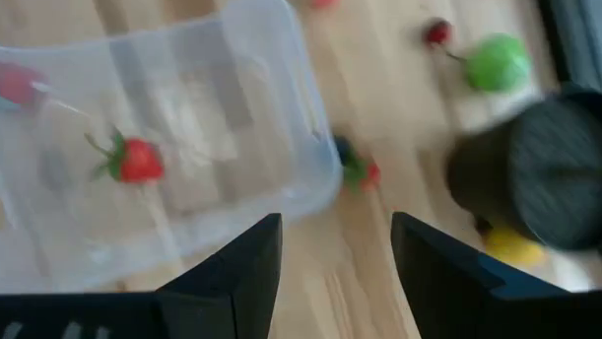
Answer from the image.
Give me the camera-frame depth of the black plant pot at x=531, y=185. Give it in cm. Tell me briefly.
Maybe 21.6cm.
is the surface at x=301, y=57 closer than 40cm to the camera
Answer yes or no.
Yes
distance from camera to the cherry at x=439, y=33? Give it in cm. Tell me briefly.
Approximately 30.0cm.
